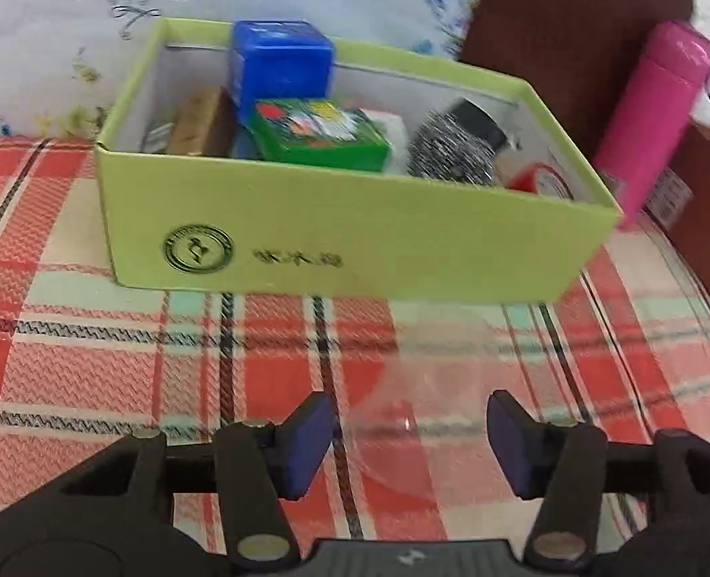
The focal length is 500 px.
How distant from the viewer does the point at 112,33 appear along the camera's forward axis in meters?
0.283

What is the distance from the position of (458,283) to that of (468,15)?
200mm

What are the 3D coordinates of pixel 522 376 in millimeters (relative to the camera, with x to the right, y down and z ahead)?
(98, 53, 282)

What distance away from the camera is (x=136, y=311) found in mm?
240

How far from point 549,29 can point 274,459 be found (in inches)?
14.57

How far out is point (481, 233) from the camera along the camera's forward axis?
0.251 metres

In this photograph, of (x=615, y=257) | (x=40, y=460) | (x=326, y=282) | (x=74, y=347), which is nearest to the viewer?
(x=40, y=460)

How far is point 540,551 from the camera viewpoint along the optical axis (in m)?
0.058

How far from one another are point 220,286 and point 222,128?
91 mm

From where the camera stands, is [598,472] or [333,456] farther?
[333,456]

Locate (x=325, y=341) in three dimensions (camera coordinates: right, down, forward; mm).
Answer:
(-16, 28, 261)

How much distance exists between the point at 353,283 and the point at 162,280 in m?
0.103

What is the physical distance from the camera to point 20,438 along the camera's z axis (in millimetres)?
179

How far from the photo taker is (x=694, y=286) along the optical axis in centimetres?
38.9

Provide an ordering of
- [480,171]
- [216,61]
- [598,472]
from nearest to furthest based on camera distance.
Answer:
[598,472] < [480,171] < [216,61]

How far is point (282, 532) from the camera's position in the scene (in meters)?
0.066

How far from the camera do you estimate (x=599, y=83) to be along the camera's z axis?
1.228 ft

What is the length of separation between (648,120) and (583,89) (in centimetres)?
6.4

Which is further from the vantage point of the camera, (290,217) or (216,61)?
(216,61)

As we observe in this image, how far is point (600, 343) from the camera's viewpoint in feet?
1.029

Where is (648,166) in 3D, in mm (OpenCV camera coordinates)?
(254, -107, 374)

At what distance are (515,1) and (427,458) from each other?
0.316 meters
